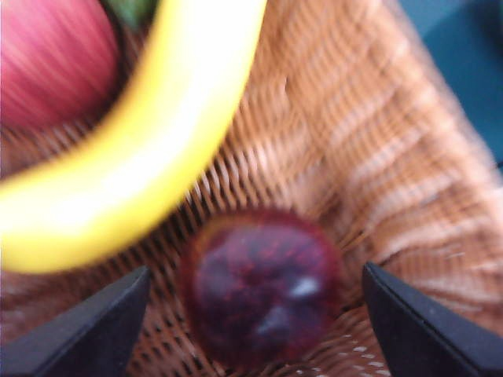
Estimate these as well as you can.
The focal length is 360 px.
To point my fingers straight at the basket at (377, 157), up or down in my image?
Up.

Please give the horizontal and the vertical move that line up the jaws with the yellow banana at (133, 157). Report lengths in inches.
Move 1.9 in to the left and 1.4 in up.

Looking down the gripper's axis, how far ahead of the tips is the yellow banana at (133, 157)? Report lengths in inches.
Still 1.0 in.

If the gripper were to line up with the basket at (377, 157), would it shift left or right?
That's right.

Sideways, where's the red fruit at (47, 64) compared to the fingertips? Report lengths in inches.
About 3.0 in to the left, I think.

